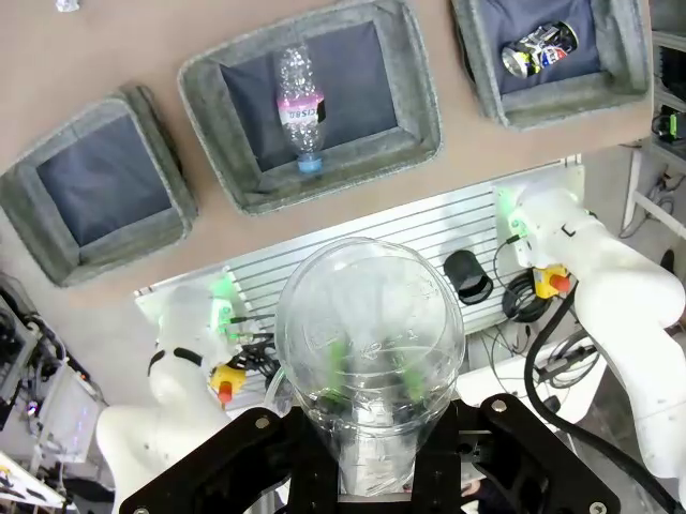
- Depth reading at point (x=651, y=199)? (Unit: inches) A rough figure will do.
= 67
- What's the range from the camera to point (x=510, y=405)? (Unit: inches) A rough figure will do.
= 4
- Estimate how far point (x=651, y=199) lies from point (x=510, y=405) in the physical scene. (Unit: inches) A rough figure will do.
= 92
